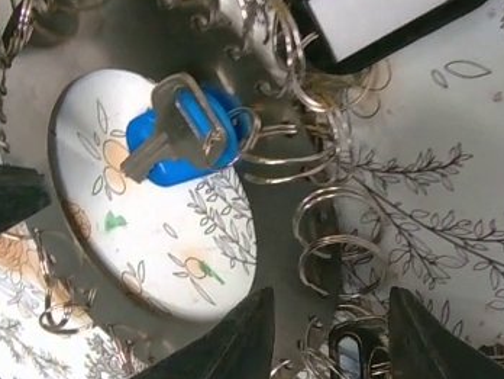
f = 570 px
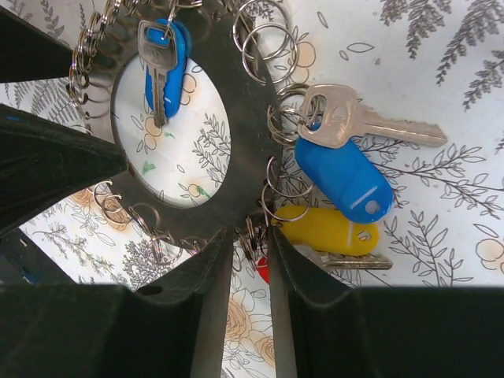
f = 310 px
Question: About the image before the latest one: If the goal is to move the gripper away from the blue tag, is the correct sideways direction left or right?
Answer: right

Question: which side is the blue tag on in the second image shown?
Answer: right

